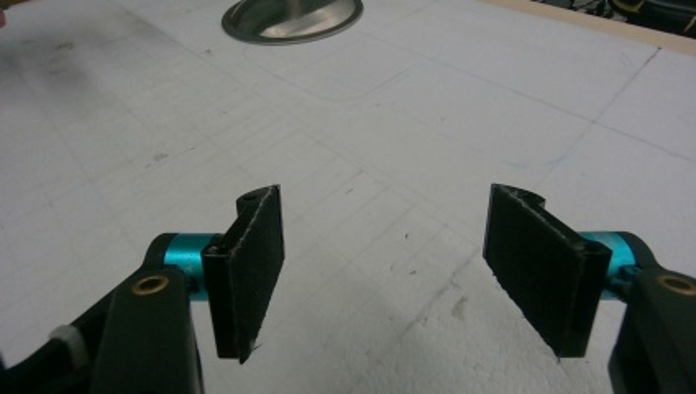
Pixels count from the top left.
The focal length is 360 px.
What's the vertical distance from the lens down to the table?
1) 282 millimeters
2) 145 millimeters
2)
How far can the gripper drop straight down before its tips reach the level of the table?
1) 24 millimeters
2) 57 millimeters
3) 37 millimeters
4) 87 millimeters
2)
